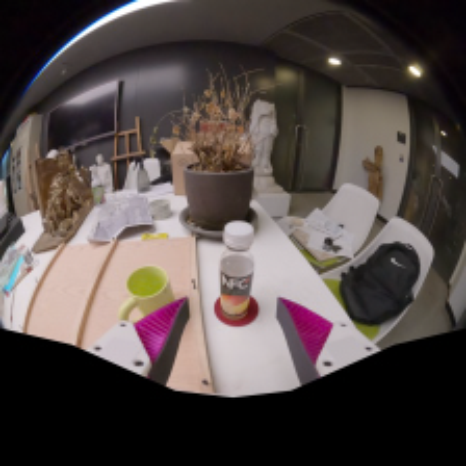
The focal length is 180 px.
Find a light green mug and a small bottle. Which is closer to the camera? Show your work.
Light green mug: at (148, 288), depth ≈ 31.7 cm
Small bottle: at (236, 263), depth ≈ 25.8 cm
Comparison: 25.8 < 31.7
Closer to the camera: small bottle
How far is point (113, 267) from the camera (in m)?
0.41
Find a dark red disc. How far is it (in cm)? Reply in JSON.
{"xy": [252, 308], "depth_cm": 34.6}
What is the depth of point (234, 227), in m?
0.25
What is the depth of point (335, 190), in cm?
355.2
